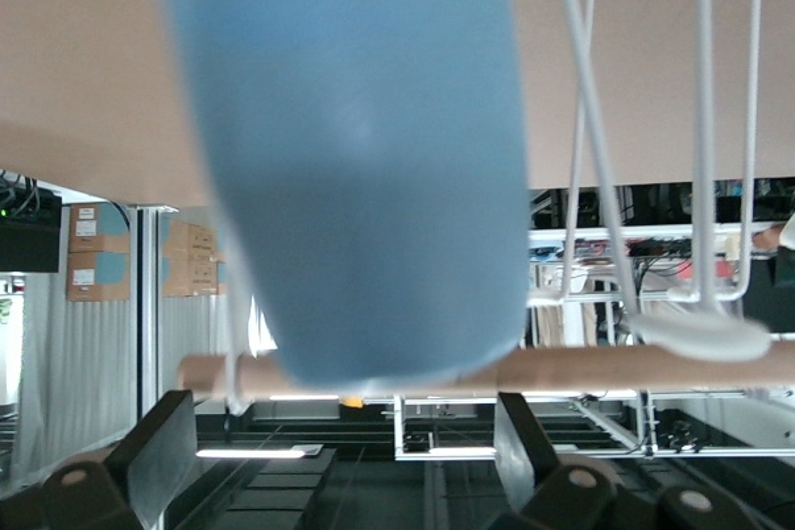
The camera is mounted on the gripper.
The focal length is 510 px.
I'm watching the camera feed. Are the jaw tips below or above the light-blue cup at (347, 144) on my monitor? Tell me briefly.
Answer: The jaw tips appear below the light-blue cup at (347, 144) in the image.
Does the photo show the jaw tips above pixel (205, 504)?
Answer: Yes.
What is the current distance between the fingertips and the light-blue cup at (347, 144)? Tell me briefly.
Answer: The separation between the fingertips and the light-blue cup at (347, 144) measures 10.2 centimetres.
